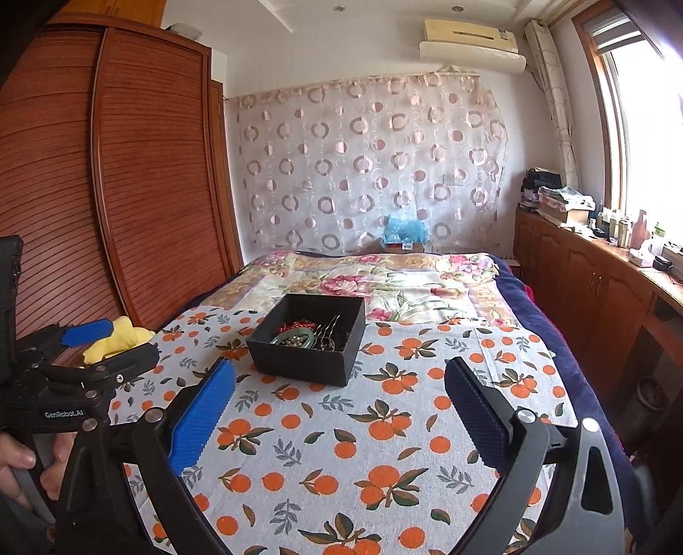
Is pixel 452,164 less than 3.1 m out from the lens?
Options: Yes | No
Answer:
Yes
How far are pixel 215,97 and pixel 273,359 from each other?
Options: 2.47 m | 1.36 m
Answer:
2.47 m
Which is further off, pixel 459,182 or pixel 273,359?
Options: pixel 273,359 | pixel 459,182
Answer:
pixel 459,182
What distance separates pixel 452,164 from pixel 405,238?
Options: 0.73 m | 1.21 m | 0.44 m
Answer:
0.73 m
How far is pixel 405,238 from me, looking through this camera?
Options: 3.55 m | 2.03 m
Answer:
2.03 m
